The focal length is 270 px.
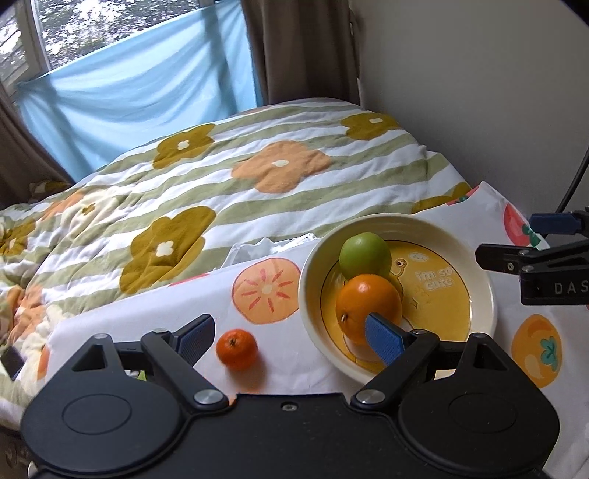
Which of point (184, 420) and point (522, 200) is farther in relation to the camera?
point (522, 200)

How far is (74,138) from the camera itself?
105.1 centimetres

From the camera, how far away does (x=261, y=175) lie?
75.6cm

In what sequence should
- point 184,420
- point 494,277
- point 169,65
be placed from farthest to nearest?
1. point 169,65
2. point 494,277
3. point 184,420

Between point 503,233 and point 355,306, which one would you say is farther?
point 503,233

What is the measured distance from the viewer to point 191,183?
78.8 centimetres

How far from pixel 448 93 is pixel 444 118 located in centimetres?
10.7

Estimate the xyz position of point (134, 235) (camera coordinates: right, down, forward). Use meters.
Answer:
(-0.440, -0.055, 0.687)

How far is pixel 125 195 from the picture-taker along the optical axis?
829 mm

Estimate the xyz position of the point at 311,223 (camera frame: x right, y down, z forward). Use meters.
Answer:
(0.048, -0.072, 0.619)

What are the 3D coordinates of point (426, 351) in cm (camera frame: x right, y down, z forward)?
(4.7, 3.3, 8.2)

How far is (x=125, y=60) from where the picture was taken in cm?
91.6

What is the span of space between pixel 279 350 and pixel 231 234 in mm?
403

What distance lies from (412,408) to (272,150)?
2.889ft

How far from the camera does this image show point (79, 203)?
81.2cm

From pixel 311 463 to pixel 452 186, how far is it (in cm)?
72.4

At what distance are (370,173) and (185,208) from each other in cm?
51.5

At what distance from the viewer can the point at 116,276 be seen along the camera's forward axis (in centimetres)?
61.0

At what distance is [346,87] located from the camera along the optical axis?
1.225 metres

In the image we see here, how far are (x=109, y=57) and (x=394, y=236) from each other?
150.1 cm

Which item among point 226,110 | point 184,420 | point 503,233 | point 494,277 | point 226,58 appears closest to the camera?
point 184,420

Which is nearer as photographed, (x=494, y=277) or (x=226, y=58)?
(x=494, y=277)

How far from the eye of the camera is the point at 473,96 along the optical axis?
621 mm
